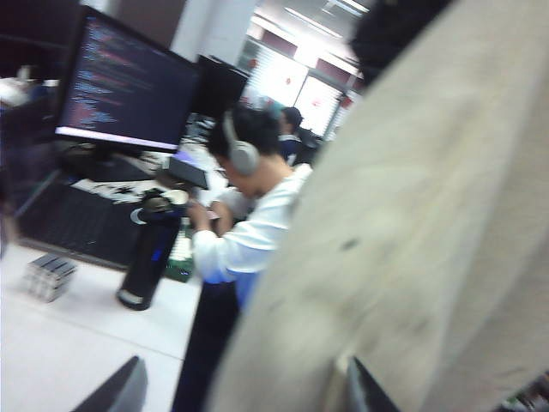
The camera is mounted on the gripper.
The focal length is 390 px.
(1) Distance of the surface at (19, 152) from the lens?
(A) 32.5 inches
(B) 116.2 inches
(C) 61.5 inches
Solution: A
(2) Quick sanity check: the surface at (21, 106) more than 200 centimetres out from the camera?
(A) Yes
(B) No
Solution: B
